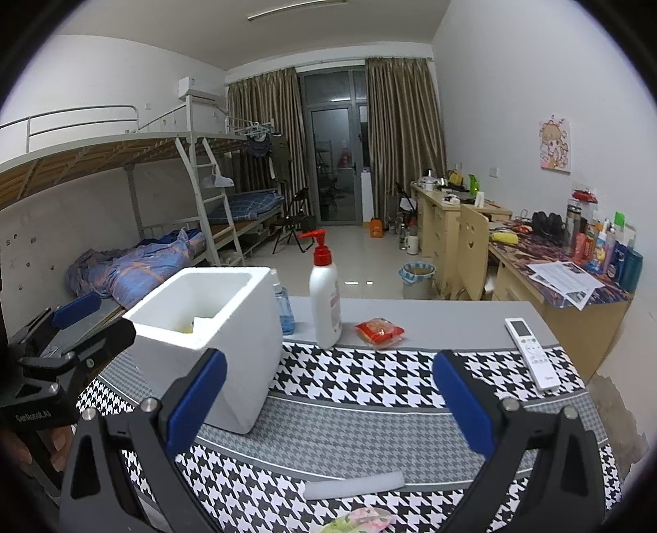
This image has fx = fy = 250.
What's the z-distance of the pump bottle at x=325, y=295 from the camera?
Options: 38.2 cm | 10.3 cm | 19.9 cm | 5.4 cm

38.2 cm

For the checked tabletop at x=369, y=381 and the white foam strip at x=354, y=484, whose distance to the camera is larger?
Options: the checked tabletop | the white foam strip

the checked tabletop

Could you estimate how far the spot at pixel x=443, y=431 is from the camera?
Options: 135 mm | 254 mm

254 mm

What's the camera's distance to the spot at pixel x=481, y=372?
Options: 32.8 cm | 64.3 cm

32.8 cm

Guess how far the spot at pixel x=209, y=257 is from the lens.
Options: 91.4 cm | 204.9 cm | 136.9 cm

204.9 cm

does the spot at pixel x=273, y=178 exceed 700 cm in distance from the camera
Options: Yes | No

No

